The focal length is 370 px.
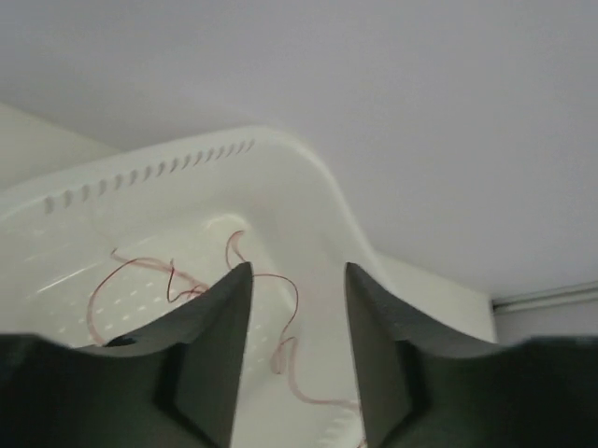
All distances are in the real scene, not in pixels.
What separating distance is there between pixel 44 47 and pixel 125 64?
0.214 ft

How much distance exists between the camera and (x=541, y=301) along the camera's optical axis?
2.538 feet

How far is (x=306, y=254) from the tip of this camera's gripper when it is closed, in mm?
321

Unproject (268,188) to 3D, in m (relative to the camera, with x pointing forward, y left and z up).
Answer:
(0.435, 0.024, 0.052)

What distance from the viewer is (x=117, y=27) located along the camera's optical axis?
0.935 ft

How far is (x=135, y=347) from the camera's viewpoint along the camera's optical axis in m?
0.069

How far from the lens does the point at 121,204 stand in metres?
0.309

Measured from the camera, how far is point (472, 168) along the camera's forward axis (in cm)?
40.2

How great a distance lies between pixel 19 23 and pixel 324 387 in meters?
0.490

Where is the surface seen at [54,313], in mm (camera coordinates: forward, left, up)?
(330, 209, -73)

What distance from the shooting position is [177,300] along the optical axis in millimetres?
404

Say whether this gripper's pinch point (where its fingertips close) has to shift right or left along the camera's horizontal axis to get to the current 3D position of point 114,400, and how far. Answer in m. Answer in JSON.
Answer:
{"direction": "left", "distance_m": 0.023}

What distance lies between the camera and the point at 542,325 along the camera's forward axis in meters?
0.773

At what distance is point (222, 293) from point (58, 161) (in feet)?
1.211

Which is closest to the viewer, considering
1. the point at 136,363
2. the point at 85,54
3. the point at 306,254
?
the point at 136,363

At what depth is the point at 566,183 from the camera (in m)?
0.408

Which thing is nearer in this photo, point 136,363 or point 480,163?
point 136,363

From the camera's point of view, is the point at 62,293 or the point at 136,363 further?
the point at 62,293

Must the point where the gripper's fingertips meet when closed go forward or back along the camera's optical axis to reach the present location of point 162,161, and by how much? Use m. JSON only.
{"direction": "forward", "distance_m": 0.145}

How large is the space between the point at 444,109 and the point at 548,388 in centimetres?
33.9

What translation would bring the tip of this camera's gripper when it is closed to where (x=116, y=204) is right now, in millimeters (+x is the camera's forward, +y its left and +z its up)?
(154, 140, 40)

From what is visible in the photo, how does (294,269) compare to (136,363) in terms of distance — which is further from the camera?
(294,269)

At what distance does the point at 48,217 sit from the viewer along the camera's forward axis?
0.250m

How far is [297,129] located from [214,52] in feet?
0.363

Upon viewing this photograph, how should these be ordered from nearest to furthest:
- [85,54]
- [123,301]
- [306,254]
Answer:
[85,54]
[123,301]
[306,254]

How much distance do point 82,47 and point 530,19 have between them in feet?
1.131

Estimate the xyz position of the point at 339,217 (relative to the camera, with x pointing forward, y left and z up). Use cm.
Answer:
(41.9, -5.8, 1.7)
